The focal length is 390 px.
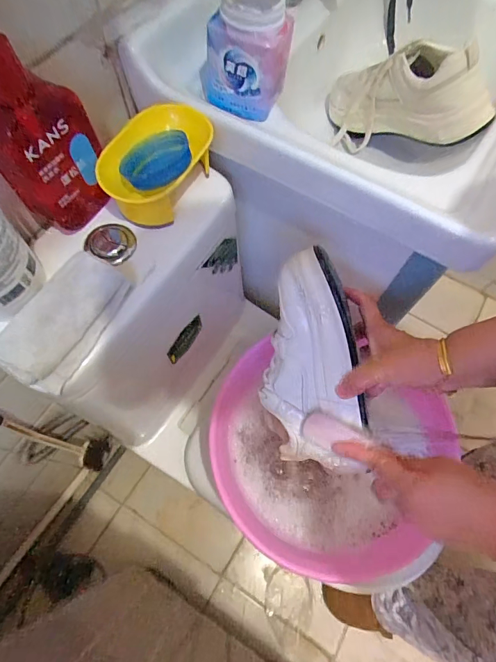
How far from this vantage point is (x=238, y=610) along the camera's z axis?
3.068 ft

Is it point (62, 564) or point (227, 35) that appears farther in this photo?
point (62, 564)

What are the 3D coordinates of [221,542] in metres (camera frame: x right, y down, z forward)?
(-0.069, 0.547, 1.001)

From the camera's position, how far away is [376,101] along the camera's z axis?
59.3 centimetres

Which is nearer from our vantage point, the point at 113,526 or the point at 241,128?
the point at 241,128

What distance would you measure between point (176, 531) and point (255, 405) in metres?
0.635

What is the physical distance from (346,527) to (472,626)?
393 mm

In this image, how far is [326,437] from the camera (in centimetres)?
41.2

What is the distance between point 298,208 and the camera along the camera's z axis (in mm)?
516

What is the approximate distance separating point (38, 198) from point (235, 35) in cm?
28.5

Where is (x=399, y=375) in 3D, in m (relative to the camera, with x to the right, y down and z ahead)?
(0.149, 0.044, 0.383)

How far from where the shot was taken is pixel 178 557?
0.989 m

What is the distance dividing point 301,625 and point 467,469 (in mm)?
822

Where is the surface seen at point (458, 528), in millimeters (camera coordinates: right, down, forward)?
(175, 163, 321)

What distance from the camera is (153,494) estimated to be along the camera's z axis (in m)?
1.028

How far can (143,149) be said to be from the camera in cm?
44.0

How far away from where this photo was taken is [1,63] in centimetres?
31.7

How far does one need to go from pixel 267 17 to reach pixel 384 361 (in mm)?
393

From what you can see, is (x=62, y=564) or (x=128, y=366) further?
(x=62, y=564)

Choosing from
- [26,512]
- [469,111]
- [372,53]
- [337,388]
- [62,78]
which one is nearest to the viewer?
[337,388]

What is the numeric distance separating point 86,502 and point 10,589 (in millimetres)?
233

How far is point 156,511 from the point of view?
1022 mm

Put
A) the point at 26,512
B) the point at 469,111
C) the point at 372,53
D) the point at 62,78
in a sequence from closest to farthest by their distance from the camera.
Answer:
the point at 62,78, the point at 469,111, the point at 372,53, the point at 26,512
